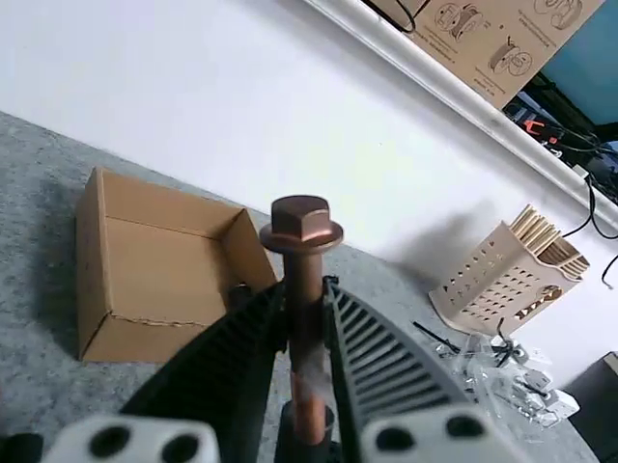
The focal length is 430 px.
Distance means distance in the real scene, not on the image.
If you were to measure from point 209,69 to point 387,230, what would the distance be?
0.34 metres

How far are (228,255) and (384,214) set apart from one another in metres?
0.26

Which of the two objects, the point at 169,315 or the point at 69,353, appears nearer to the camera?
the point at 69,353

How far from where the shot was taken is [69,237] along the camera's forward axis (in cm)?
36.7

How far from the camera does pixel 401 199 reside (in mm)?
617

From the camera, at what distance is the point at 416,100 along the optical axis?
0.53 metres

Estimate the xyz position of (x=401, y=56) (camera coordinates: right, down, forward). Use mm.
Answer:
(99, -190, 475)

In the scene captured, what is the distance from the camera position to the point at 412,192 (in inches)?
24.25

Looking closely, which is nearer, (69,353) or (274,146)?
(69,353)

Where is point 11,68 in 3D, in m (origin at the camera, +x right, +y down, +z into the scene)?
(-0.273, -0.148, 0.396)

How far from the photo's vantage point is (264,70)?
46.1 cm

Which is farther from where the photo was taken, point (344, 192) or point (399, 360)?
point (344, 192)

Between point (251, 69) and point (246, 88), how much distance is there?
0.02m

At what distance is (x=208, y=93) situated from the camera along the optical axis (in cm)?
45.8

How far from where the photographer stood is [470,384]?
1.913 ft

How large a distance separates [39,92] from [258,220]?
26.7 cm

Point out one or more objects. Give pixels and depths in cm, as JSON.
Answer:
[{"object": "copper-coloured hexagonal flange-head bolt", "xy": [306, 232], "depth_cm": 11.1}]

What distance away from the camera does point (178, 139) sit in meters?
0.48
